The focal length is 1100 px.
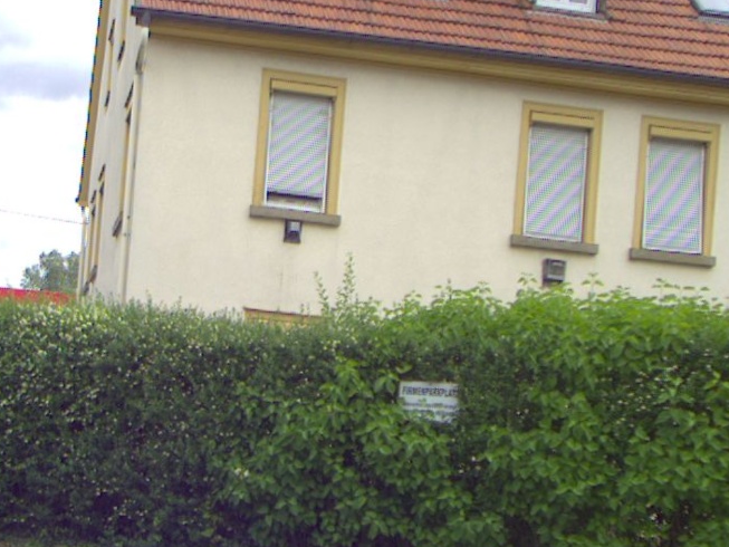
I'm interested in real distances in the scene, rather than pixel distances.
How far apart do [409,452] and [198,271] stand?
6.61 m

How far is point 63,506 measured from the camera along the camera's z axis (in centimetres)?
1027

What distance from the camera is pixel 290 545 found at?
356 inches

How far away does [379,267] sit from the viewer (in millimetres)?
15287

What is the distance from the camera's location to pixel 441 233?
15.6 m

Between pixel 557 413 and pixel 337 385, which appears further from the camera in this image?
pixel 337 385

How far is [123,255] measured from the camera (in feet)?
47.0

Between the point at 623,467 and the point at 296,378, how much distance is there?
2.59 m

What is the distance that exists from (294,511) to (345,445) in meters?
0.64

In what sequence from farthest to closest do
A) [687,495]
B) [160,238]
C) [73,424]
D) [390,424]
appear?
[160,238]
[73,424]
[390,424]
[687,495]

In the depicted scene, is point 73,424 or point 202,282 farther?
point 202,282

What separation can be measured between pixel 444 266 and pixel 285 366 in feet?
21.9

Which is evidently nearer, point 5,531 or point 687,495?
point 687,495

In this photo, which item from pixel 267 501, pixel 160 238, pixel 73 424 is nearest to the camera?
pixel 267 501

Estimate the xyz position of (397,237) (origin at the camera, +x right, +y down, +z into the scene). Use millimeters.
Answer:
(389, -450, 15387)

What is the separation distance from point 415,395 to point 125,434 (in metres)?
2.72

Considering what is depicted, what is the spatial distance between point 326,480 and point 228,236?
6.28 metres

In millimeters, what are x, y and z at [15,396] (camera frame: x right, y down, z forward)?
(-3359, 1102, 10290)

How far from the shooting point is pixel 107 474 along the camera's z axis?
32.1 feet

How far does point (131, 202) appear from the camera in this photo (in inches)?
568

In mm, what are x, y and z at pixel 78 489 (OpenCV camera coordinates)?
(-2634, 1913, 9924)

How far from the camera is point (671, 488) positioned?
7730mm

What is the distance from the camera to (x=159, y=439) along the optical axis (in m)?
9.81
